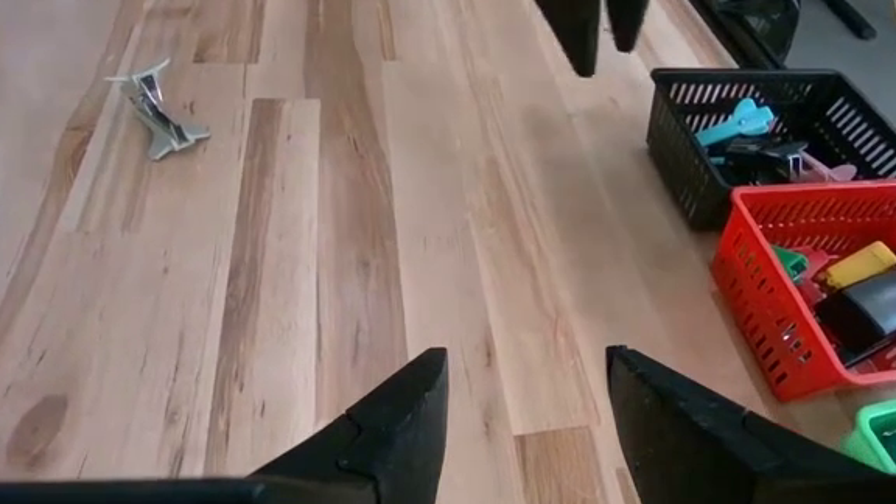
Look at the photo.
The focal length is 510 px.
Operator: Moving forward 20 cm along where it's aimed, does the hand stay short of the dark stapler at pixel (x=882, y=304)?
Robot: nope
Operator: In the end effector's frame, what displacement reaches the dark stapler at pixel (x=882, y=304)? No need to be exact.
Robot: It's 17 cm right, 4 cm down and 12 cm forward in the gripper's frame.
